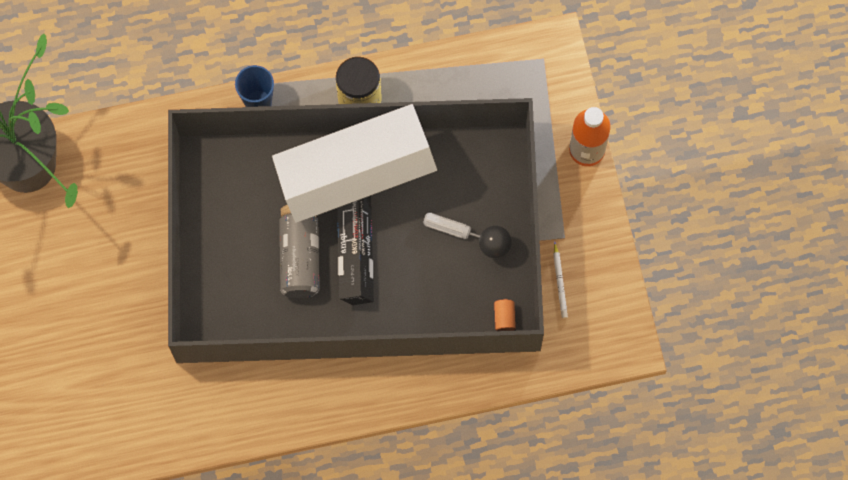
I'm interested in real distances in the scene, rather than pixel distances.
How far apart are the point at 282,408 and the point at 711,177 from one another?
1.436 metres

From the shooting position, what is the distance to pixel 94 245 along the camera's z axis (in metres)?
3.802

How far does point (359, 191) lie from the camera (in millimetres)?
3689

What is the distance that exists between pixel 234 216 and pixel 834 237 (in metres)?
1.524

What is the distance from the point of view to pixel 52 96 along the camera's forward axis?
15.981ft

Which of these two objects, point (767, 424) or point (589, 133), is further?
point (767, 424)

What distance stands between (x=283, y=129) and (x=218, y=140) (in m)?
0.113

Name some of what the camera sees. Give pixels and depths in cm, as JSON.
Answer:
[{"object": "can", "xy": [358, 81], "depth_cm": 376.3}, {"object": "jar", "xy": [298, 256], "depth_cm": 372.2}]

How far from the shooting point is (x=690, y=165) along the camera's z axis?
4.821 metres

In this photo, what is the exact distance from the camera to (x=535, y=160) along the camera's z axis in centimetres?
371.2

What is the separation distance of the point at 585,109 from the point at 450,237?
0.324m

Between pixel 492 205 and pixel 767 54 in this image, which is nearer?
pixel 492 205

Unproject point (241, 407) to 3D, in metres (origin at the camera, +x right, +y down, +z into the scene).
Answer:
(-0.299, 0.274, 3.723)

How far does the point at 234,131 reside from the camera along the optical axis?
3.834m

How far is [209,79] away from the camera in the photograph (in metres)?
4.881

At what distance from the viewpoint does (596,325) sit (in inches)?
148.00

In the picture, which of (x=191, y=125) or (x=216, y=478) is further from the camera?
(x=216, y=478)

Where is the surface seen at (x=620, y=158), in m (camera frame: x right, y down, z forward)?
(0.417, -0.173, 4.826)
